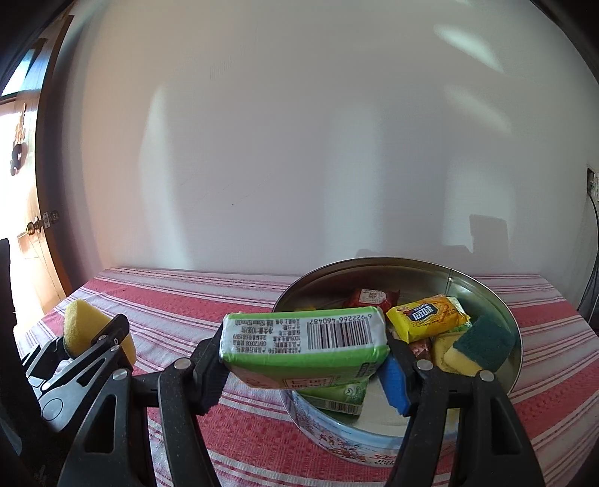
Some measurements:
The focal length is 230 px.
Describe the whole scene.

A round metal bowl holding colourful packets and a sponge sits on a red and white striped tablecloth against a pale wall. Black grippers reach in from the bottom, with a green and white packet held in front of the bowl and a yellow sponge-like item near the left gripper. A wooden door stands open on the left.

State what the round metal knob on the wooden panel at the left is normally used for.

It is normally used for opening and closing a door.

What's the depth of pixel [257, 137] in this frame in millimetres?

301

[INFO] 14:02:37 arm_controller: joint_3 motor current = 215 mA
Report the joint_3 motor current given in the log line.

The joint_3 motor current is 215 mA.

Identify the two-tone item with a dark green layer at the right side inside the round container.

It is a sponge with a scouring pad.

